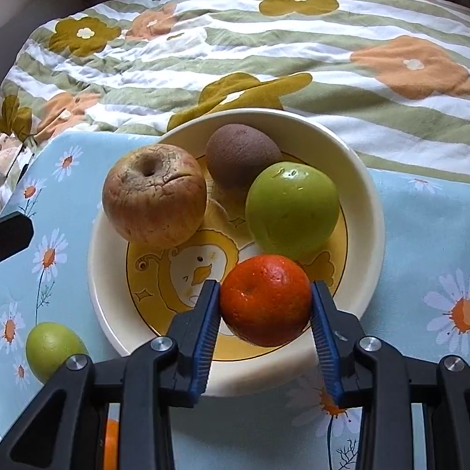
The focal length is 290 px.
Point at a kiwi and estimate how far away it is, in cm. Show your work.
Position in the image: (243, 155)
Opposite edges: (211, 175), (264, 133)
Size in pixels = √((264 − 211)² + (175 − 133)²) = 68 px
Physical size ≈ 4.6 cm
Distance from the camera = focal length × physical size ÷ size in pixels = 290 × 4.6 ÷ 68 = 19.6 cm
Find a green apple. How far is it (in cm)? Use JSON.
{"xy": [292, 210], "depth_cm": 14.8}
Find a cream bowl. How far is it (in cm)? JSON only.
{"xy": [372, 219], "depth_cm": 15.6}
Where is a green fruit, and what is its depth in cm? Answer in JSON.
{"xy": [53, 349], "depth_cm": 14.2}
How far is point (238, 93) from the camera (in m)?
0.539
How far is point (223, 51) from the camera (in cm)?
67.6
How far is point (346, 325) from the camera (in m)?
0.085
